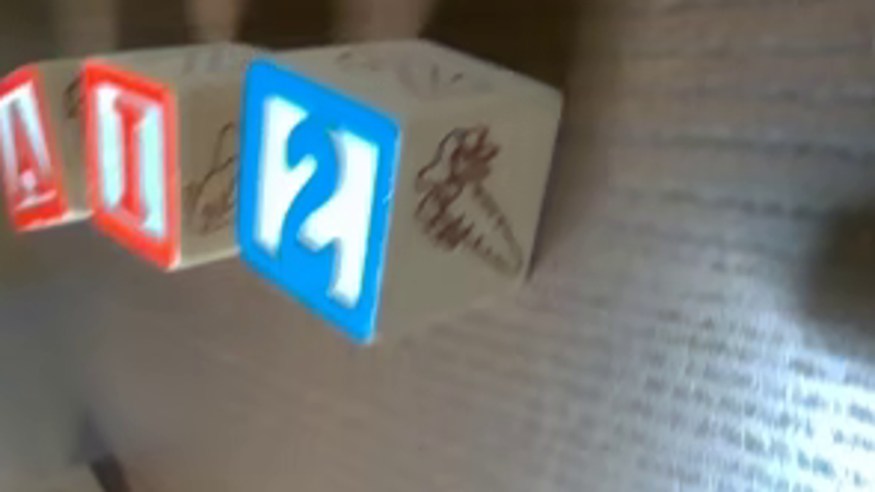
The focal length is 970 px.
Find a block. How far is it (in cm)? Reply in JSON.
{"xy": [395, 131], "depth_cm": 10.7}
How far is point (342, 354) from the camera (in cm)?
17.3
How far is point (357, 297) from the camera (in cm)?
11.7
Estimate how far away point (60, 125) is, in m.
0.176
